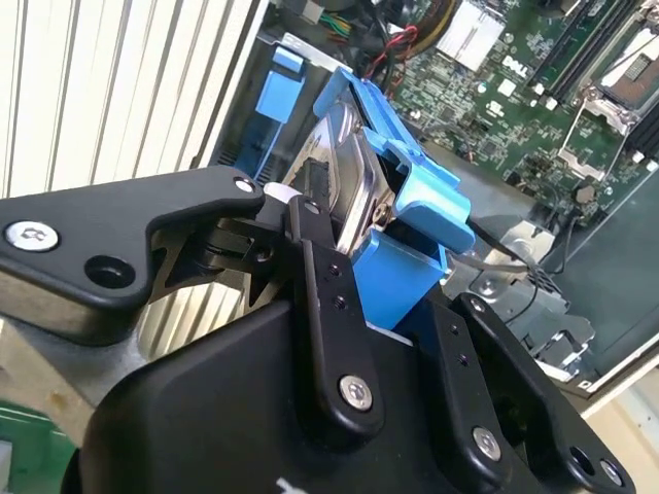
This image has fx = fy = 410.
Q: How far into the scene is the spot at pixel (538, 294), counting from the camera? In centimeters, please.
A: Approx. 39.7 centimeters
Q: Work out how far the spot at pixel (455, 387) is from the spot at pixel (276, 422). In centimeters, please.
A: Approx. 3.9 centimeters
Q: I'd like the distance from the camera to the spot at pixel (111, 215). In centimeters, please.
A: Approx. 7.8 centimeters
